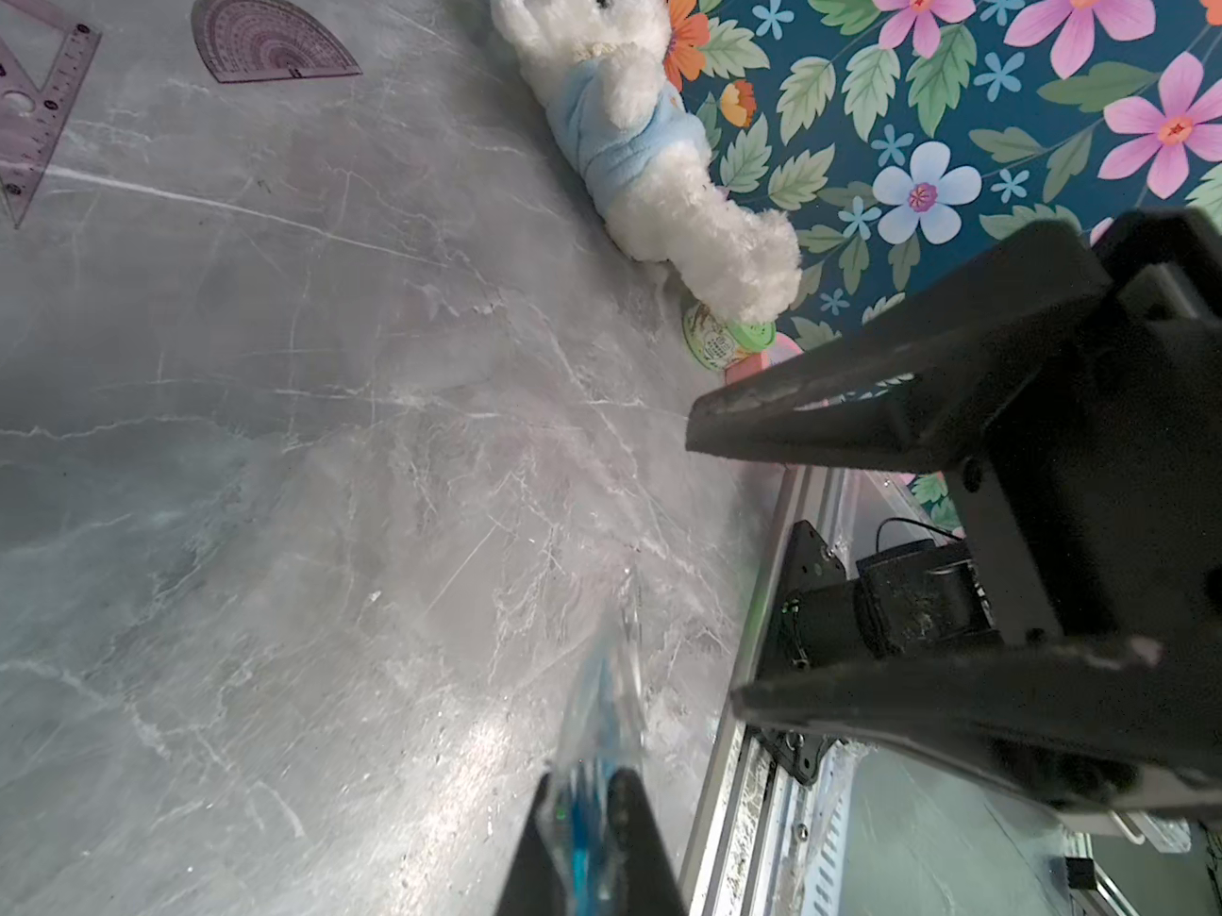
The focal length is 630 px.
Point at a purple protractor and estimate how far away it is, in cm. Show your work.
Position in the image: (263, 41)
Endpoints: (193, 37), (326, 29)
Size in the image = sqrt((326 - 193)^2 + (37 - 29)^2) = 133 px
Actual size ≈ 8.3 cm
Distance from the camera = focal length * actual size / size in the image = 630 * 8.3 / 133 = 39.3 cm
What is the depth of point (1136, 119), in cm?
49.9
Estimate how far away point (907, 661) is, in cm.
11.5
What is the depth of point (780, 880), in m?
0.399
